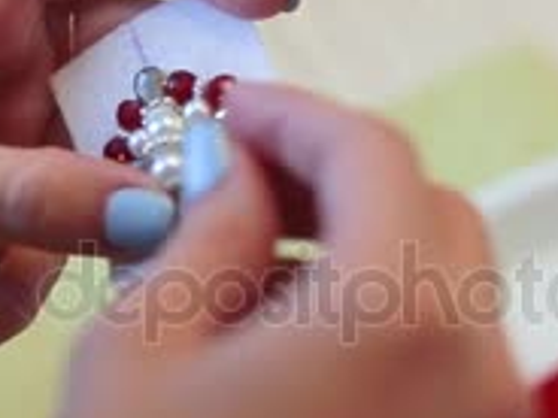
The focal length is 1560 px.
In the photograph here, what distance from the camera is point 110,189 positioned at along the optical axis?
0.40 m

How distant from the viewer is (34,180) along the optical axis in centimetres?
40

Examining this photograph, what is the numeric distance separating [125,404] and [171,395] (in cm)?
1

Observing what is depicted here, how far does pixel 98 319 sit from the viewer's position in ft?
1.20

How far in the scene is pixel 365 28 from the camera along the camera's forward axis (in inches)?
27.1

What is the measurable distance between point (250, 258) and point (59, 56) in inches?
5.9

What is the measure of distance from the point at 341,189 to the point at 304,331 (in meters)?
0.04

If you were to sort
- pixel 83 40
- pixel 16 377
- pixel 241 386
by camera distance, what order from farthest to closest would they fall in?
1. pixel 16 377
2. pixel 83 40
3. pixel 241 386

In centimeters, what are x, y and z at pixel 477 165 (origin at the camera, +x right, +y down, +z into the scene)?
(8, -2, 65)

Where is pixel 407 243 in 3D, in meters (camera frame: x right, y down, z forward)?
(0.03, 0.01, 0.36)

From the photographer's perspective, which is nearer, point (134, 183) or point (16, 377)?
point (134, 183)

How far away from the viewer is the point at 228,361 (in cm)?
35

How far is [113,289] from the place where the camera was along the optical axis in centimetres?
41

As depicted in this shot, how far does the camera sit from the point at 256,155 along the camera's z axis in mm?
400

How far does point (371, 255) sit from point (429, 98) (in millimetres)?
326

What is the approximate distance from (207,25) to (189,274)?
0.12 meters

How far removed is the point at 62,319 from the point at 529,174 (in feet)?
0.61

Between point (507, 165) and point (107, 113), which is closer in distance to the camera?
point (107, 113)

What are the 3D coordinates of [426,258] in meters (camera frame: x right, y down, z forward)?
(0.03, 0.01, 0.36)

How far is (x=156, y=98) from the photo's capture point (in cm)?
45

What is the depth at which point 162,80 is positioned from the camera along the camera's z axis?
0.45m

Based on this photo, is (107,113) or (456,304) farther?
(107,113)

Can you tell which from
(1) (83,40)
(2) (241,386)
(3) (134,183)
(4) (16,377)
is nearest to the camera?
(2) (241,386)
